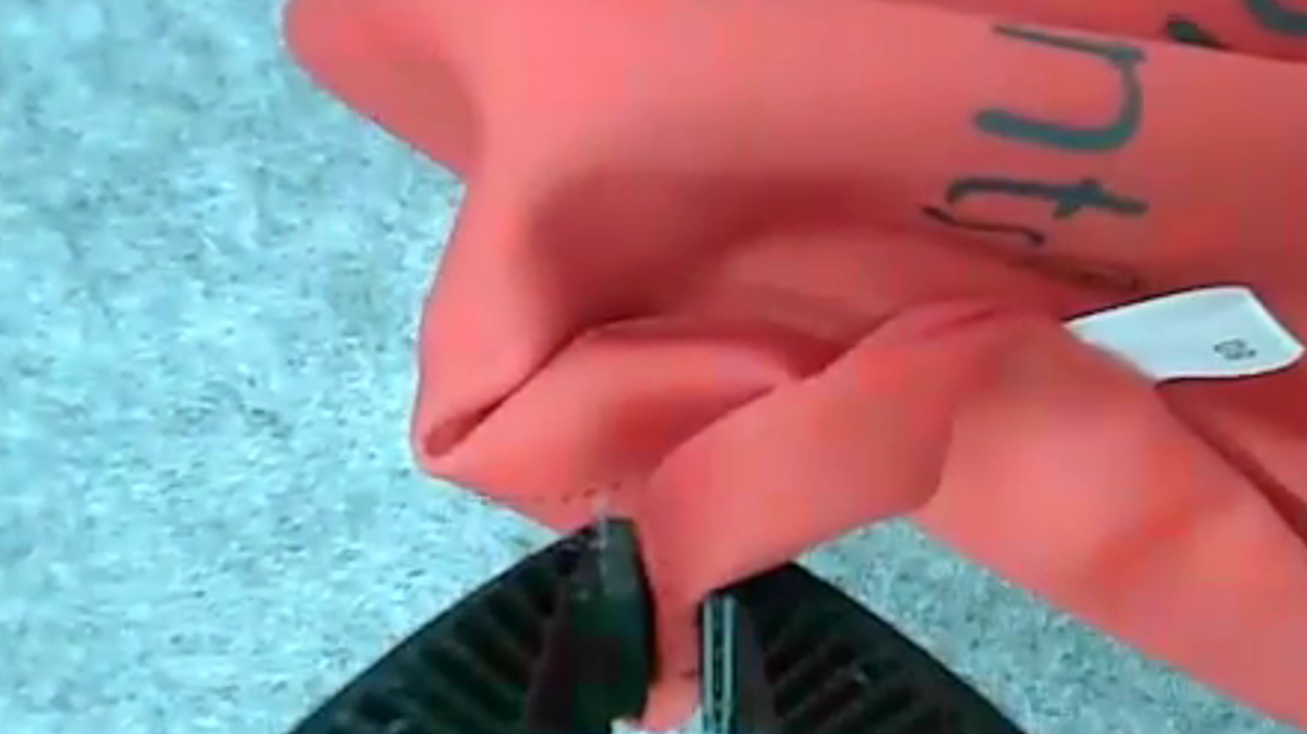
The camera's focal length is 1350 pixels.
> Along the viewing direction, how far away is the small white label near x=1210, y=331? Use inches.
In camera coordinates, the small white label near x=1210, y=331 has a depth of 5.2 inches.
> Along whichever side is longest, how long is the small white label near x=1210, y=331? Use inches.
At its longest, the small white label near x=1210, y=331 measures roughly 0.8 inches.
